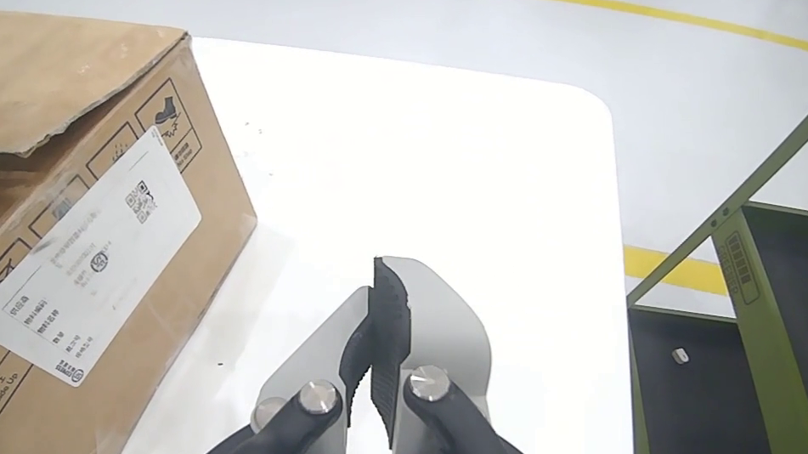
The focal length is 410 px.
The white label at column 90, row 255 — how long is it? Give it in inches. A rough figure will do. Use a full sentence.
Measured end to end, the white label at column 90, row 255 is approximately 5 in.

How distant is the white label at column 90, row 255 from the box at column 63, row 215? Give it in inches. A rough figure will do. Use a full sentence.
Measured in 3D, the distance from the box at column 63, row 215 to the white label at column 90, row 255 is 1 in.

